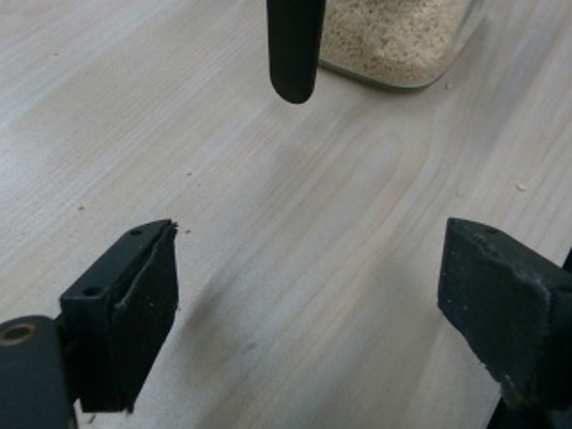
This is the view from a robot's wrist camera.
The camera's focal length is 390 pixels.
Q: Pixel (x=406, y=218) and pixel (x=83, y=304): which is further from the camera? Answer in JSON.
A: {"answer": "pixel (x=406, y=218)"}
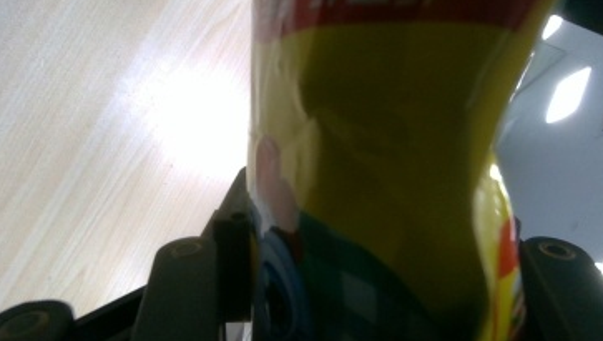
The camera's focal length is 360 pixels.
Q: Pixel (x=161, y=105) and pixel (x=296, y=335): which is further from the camera? Answer in JSON.
A: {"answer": "pixel (x=161, y=105)"}
